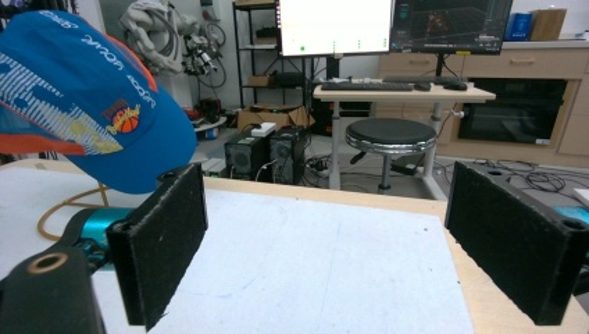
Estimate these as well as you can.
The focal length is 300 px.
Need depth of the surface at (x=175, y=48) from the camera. About 286 cm.
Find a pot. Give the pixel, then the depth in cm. I'd need a view that shows the pot, and this one doesn't.
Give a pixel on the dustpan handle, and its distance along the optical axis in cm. This photo doesn't show any dustpan handle.
